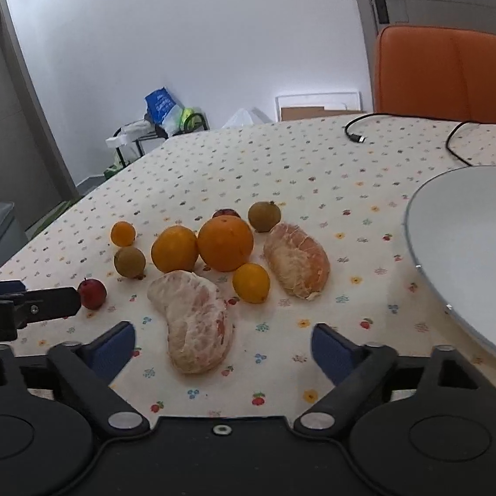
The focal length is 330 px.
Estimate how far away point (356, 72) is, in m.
1.376
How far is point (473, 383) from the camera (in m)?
0.061
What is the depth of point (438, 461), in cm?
3.8
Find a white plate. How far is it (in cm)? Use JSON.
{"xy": [476, 244], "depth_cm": 18.6}
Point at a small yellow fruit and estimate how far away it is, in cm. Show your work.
Pixel: (250, 282)
Endpoints: (247, 303), (254, 264)
Size in the image = sqrt((254 - 247)^2 + (303 - 264)^2) = 40 px
Physical size ≈ 2.6 cm
Distance = focal length * physical size / size in the image = 330 * 2.6 / 40 = 21.4 cm
